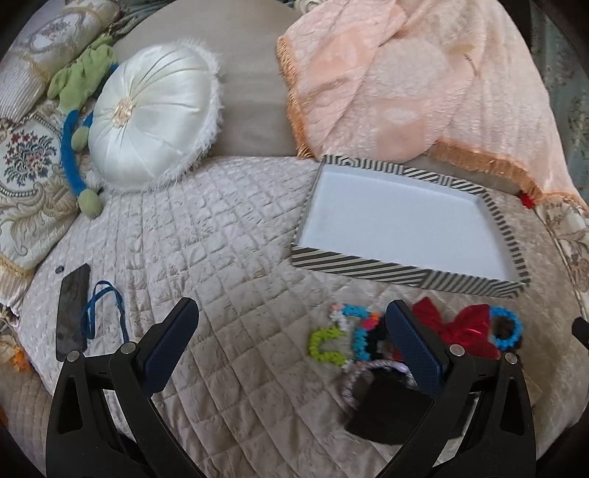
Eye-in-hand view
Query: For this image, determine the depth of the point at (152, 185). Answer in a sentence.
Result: That's 392 mm.
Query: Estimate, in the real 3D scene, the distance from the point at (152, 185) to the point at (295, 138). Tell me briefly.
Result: Approximately 316 mm.
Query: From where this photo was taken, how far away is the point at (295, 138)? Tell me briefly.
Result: Close to 450 mm.
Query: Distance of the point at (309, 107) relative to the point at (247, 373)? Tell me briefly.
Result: About 446 mm.
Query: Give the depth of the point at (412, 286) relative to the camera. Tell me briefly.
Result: Maybe 233 mm.
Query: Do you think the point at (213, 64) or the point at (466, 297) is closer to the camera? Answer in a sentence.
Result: I'd say the point at (466, 297).
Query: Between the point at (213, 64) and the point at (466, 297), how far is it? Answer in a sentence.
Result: I get 606 mm.
